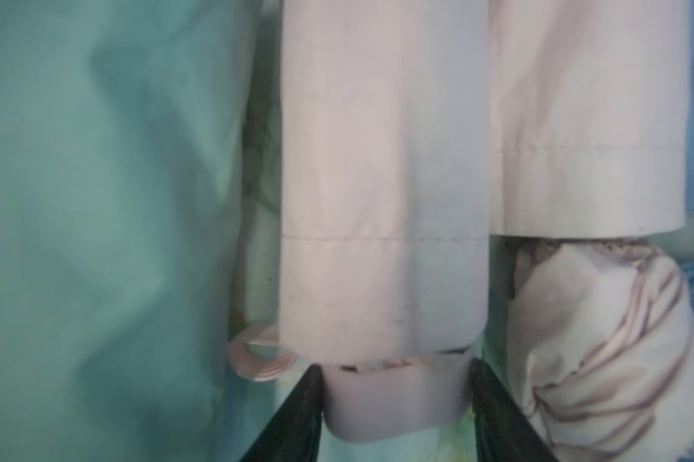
Q1. left shift needed to align gripper with the mint green sleeve?
A1. yes

